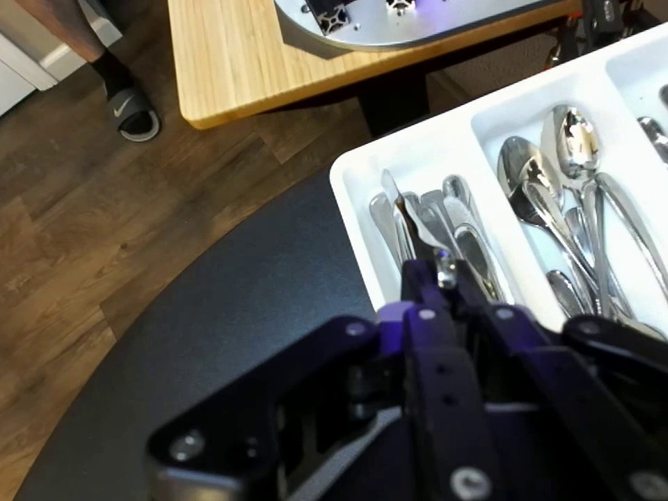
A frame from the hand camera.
**Question:** Compute the depth of the spot at pixel column 336, row 250 in camera coordinates.
**Answer:** 38.0 centimeters.

**Question:** Who's farther from the camera here, the spot at pixel column 483, row 271 or the spot at pixel column 69, row 362?
**Answer:** The spot at pixel column 69, row 362.

**Question:** Seen from the camera, which is farther off, the spot at pixel column 444, row 298 or the divider located at column 499, row 229?
**Answer:** The divider located at column 499, row 229.

